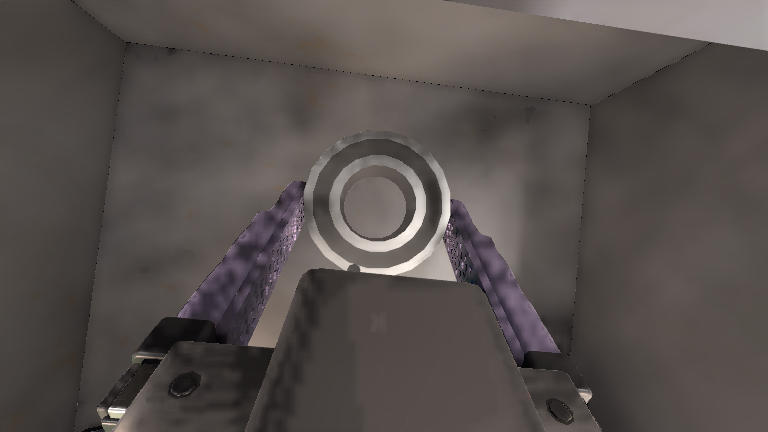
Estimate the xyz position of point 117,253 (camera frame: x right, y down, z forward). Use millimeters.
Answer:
(-219, 31, 249)

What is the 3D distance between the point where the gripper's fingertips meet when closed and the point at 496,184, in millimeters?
150

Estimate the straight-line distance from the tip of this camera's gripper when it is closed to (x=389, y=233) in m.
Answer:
0.099

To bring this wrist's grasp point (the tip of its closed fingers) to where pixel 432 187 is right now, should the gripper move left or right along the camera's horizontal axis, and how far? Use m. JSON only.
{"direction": "right", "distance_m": 0.028}

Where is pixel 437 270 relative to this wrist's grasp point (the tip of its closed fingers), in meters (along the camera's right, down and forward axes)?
(0.051, 0.055, 0.099)

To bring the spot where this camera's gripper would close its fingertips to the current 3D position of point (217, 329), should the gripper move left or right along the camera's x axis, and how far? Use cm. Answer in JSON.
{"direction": "left", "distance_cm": 3.7}

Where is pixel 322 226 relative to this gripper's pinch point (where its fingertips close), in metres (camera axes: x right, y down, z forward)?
(-0.025, 0.012, -0.024)

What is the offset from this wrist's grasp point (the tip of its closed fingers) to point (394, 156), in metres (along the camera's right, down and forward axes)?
(0.009, -0.022, -0.021)

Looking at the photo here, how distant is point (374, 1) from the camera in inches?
7.06

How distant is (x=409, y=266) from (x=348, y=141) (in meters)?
0.068

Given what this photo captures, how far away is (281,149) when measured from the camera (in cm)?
26.1

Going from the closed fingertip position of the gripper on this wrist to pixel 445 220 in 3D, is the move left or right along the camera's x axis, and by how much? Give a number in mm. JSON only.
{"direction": "right", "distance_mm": 34}

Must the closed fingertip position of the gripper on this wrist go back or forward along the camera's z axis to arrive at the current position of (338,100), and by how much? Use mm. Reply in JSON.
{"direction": "forward", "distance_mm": 97}

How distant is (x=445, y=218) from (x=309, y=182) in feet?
0.224

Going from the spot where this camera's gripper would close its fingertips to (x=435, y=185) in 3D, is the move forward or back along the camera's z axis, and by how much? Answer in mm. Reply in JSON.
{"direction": "back", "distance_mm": 20}

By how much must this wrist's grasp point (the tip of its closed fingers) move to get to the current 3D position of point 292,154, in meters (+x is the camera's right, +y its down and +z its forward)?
(-0.075, -0.046, 0.093)

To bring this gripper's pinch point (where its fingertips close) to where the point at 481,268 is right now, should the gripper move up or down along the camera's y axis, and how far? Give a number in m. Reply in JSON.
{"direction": "down", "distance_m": 0.026}

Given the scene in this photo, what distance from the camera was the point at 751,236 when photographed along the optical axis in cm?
15.5

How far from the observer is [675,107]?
0.661 feet

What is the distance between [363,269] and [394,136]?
6.6 centimetres
